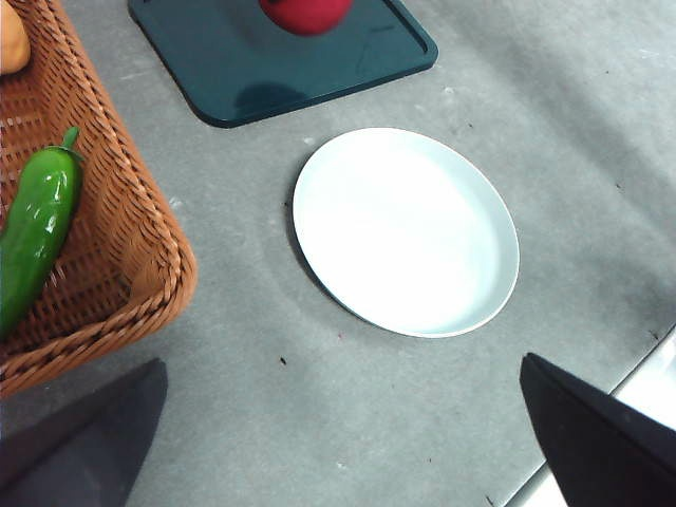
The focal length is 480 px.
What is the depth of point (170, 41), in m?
0.411
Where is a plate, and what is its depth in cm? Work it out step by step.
Pixel: (407, 232)
Edge pixels: (297, 179), (514, 287)
Apparent size = sqrt((514 - 297)^2 + (287 - 179)^2) = 242 px
Real size: about 18.6 cm
Distance = focal length * real size / apparent size = 480 * 18.6 / 242 = 36.9 cm
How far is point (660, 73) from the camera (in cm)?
62.9
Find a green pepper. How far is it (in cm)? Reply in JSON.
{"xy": [34, 232], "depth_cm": 26.9}
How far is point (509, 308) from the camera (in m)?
0.384
